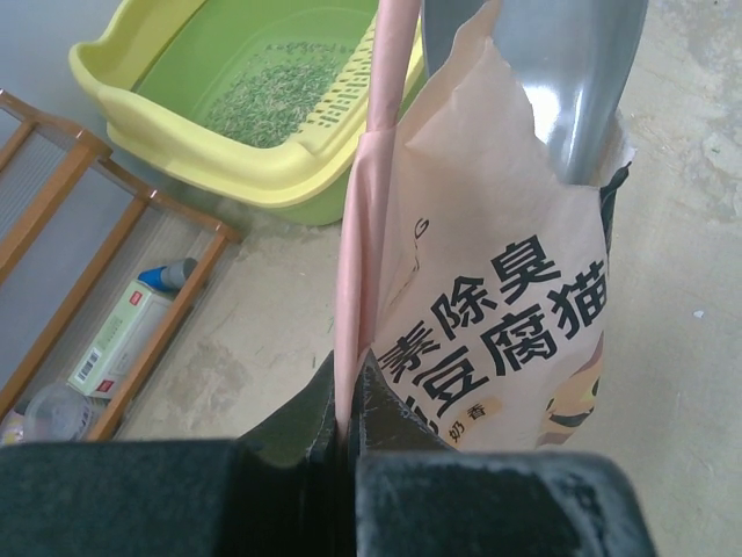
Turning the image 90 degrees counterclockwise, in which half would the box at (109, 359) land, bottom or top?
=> bottom
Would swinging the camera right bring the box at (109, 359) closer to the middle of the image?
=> no
